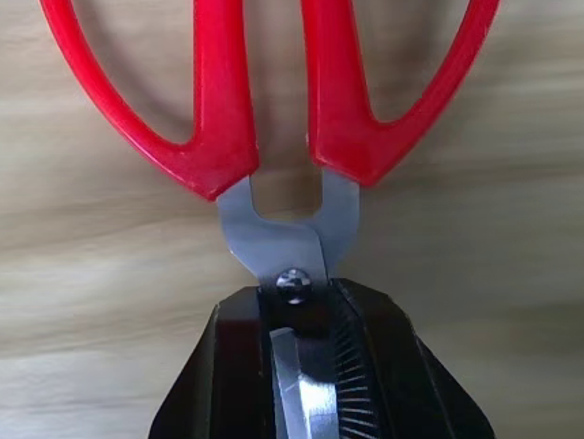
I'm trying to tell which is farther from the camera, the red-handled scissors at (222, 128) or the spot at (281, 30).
The spot at (281, 30).

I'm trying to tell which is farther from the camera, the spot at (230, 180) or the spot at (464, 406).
The spot at (230, 180).

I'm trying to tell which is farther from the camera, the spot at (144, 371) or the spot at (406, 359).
The spot at (144, 371).

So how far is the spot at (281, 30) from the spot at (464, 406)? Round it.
3 inches.

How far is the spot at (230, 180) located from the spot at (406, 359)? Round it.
2 inches.

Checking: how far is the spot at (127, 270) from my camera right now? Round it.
4 inches.

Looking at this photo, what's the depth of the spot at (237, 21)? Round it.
4 inches.

